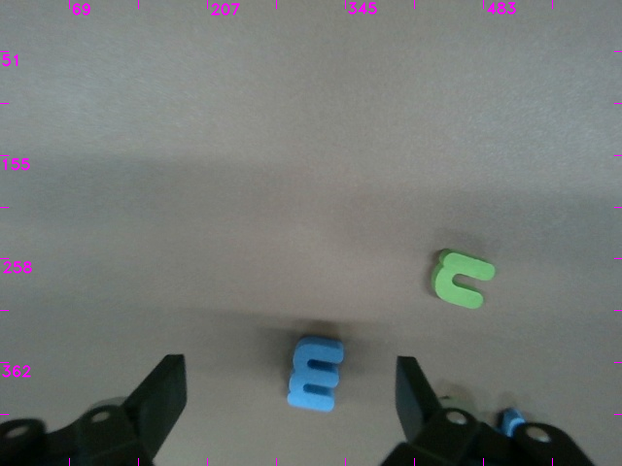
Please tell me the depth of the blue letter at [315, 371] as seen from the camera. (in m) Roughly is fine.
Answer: 0.18
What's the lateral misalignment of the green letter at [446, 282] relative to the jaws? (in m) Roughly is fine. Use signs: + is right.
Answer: +0.07
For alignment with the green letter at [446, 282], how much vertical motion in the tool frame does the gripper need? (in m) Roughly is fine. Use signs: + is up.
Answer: +0.04
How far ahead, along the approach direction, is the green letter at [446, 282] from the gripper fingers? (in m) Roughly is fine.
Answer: 0.01
